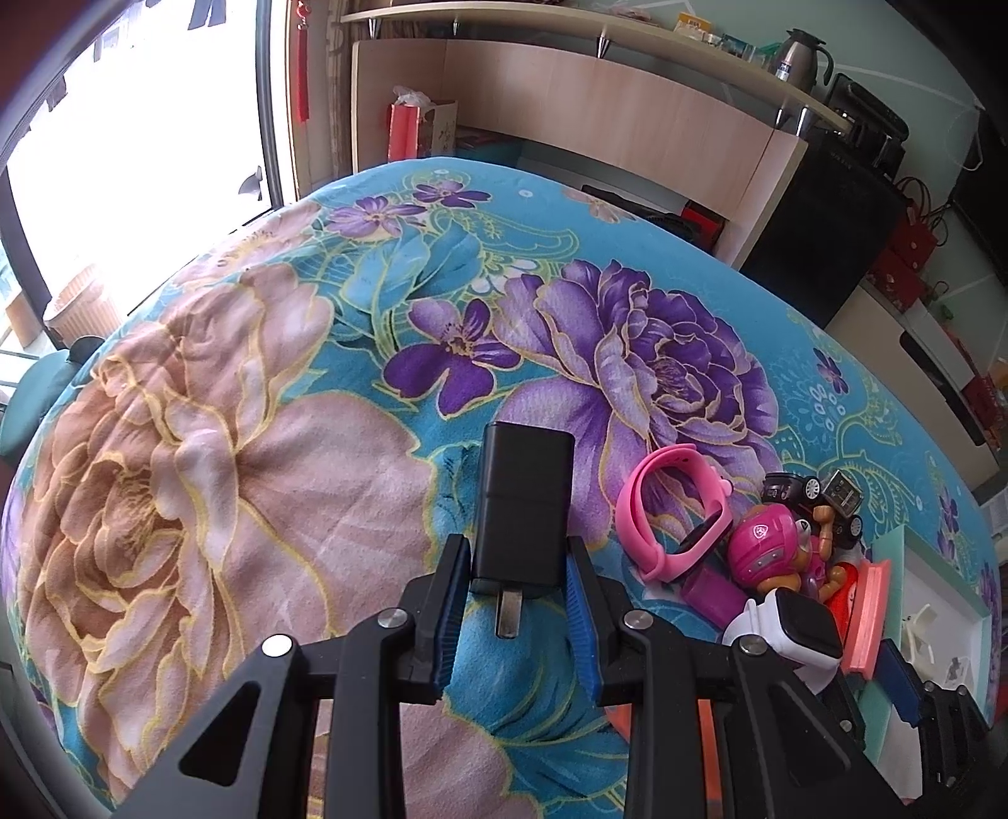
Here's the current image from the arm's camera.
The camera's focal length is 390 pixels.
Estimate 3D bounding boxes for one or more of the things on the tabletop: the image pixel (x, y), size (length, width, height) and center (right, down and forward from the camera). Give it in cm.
pink wristband: [634, 533]; [6.4, 4.7, 1.7]; [7.1, 4.0, 14.9] cm

